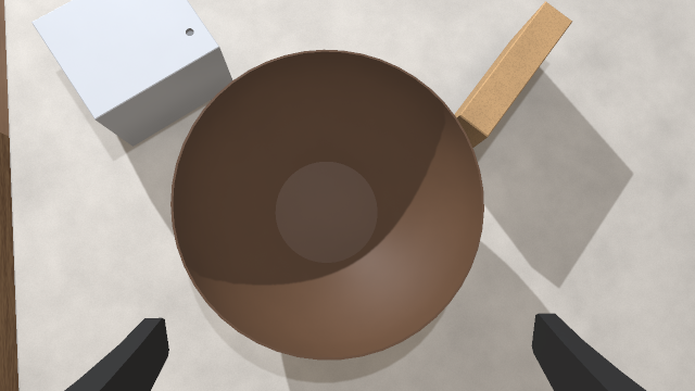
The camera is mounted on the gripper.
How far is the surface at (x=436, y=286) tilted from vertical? 27°
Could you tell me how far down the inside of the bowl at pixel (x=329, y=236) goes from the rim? 7.1 cm
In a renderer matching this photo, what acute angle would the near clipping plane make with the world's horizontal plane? 10°
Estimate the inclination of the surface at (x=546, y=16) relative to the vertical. 90°
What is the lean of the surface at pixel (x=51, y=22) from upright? 90°
